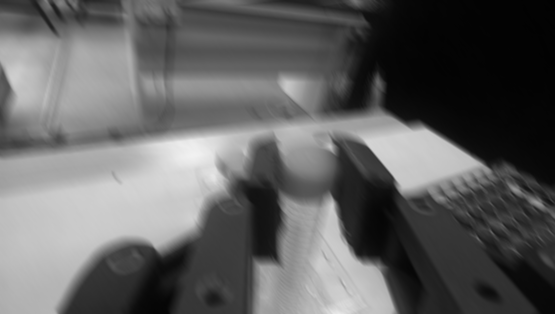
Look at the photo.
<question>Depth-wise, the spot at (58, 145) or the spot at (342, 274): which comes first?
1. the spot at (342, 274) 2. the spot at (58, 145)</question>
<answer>1</answer>
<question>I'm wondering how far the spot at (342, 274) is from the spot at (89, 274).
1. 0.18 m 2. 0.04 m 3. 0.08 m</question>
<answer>1</answer>
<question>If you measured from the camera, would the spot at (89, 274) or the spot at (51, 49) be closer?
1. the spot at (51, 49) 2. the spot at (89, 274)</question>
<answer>2</answer>
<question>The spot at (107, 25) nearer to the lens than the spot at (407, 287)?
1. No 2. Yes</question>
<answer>1</answer>
